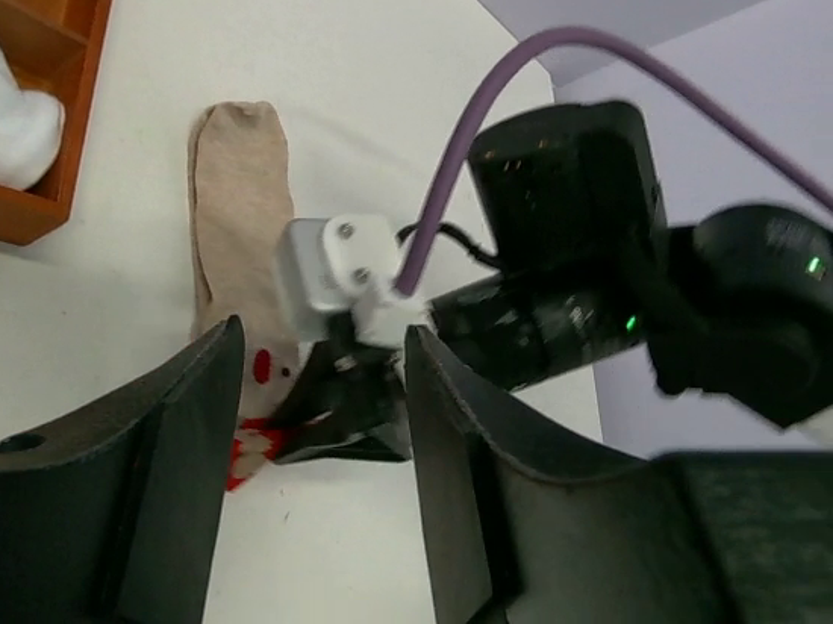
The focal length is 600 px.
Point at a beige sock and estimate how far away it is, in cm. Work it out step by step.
Pixel: (243, 208)
Edges: (237, 103), (251, 473)
Size in the image = √((251 − 237)² + (473 − 103)²) = 370 px
Physical size ≈ 22.7 cm
Distance from the camera = focal length × physical size / size in the image = 600 × 22.7 / 370 = 36.8 cm
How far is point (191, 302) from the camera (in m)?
0.34
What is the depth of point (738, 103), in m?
0.77
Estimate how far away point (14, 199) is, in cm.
23.4
